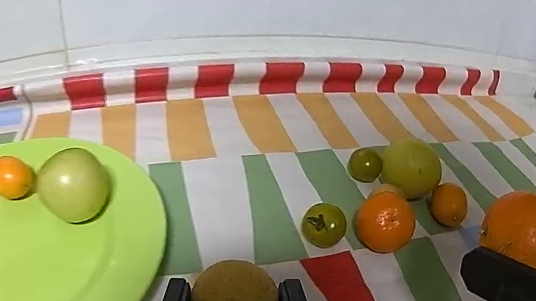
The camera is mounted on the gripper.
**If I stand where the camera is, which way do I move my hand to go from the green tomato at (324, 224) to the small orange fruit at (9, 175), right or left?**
left

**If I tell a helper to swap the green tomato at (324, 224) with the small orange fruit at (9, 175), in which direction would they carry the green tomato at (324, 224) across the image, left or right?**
left

